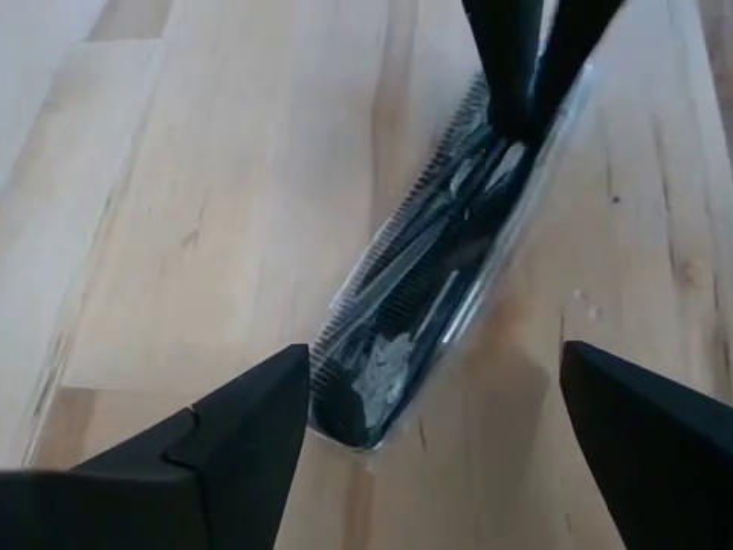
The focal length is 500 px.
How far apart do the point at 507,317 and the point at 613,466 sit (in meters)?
0.041

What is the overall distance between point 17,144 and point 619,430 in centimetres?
19.8

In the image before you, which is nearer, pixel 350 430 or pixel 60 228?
pixel 350 430

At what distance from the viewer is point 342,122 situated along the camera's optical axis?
150 mm

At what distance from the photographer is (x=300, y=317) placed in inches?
4.95

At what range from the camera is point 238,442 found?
2.72 inches

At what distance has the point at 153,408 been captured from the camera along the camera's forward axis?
0.123 metres

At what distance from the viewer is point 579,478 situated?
99mm

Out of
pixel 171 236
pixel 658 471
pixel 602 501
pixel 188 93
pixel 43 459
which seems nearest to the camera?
pixel 658 471

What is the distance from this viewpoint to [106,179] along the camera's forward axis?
15.8cm

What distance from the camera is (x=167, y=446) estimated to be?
0.207 ft

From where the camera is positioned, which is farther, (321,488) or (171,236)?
(171,236)

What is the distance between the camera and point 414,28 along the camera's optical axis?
161mm

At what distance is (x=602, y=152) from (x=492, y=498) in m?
0.093

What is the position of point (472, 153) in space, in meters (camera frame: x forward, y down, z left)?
(0.136, -0.034, -0.030)

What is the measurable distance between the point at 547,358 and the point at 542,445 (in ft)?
0.063

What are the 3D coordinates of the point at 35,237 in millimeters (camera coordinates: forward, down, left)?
(154, -11, 99)

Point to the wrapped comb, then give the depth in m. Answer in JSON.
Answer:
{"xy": [426, 275], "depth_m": 0.122}
